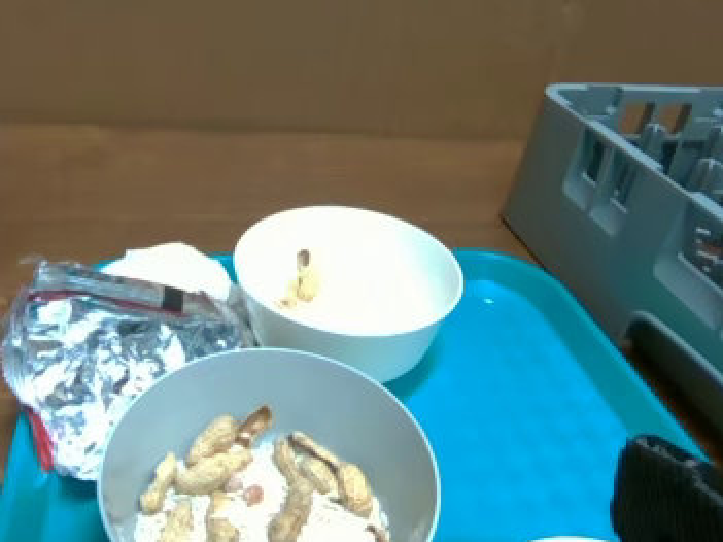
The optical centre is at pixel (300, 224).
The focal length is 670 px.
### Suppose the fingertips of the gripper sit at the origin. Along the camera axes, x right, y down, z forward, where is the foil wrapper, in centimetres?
-8.4, 1.3, 19.5

